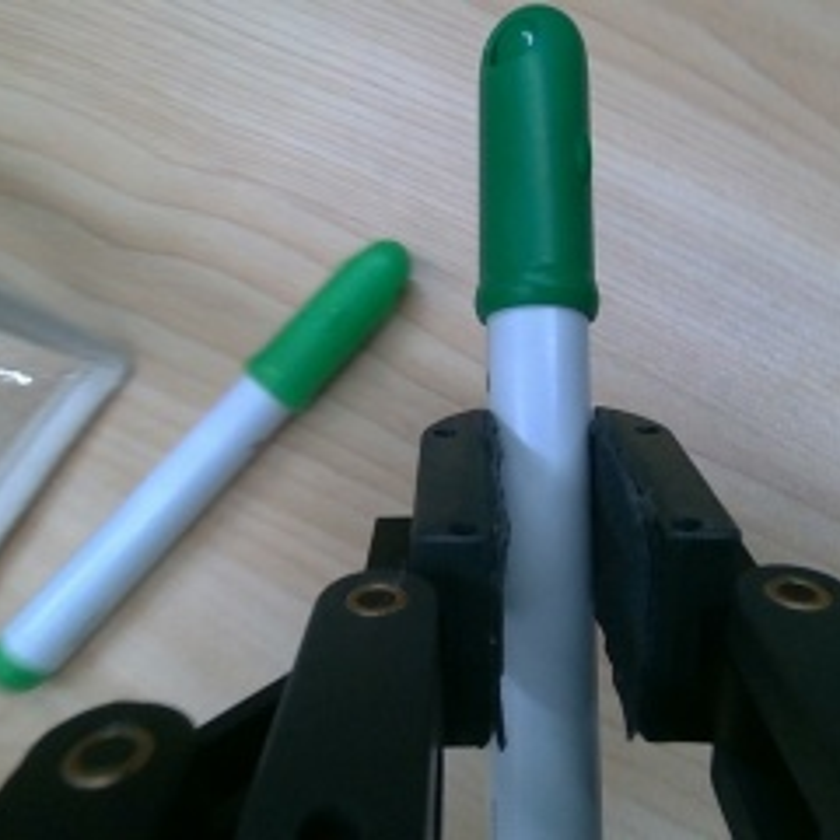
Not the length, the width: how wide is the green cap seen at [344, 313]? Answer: ~1.6 centimetres
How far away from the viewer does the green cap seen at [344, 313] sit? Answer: ~17.8 centimetres
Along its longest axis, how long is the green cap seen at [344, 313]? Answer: ~4.4 centimetres
